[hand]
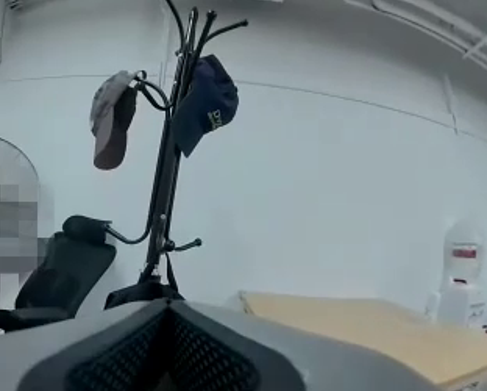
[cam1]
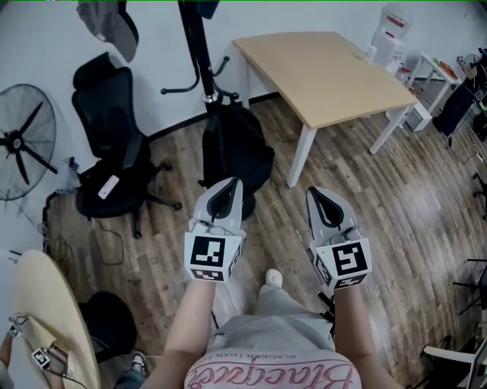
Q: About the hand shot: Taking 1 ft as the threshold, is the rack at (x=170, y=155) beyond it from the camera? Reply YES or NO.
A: YES
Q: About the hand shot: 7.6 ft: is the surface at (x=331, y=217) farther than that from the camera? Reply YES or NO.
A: NO
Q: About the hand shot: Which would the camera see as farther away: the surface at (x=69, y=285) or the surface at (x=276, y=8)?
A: The surface at (x=276, y=8).
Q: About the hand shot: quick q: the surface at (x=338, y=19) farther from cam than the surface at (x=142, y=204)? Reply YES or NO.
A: YES
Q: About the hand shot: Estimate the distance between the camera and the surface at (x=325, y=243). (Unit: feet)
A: Estimated at 4.9 ft.
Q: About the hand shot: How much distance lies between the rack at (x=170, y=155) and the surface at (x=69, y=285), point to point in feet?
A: About 3.1 ft, straight-line.
